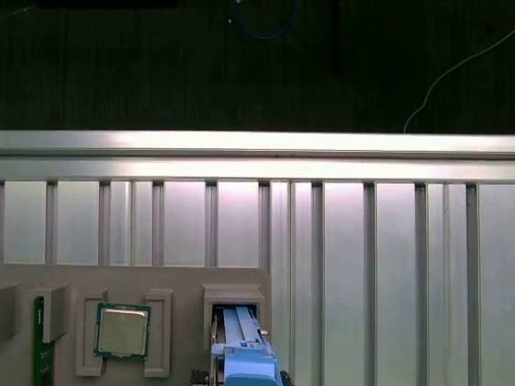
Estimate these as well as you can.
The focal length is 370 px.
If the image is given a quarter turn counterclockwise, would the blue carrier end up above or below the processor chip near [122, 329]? Above
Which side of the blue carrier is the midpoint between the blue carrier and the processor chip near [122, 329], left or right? Left
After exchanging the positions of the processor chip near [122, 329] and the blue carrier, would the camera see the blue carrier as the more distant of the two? Yes
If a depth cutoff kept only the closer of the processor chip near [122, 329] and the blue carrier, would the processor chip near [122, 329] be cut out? Yes
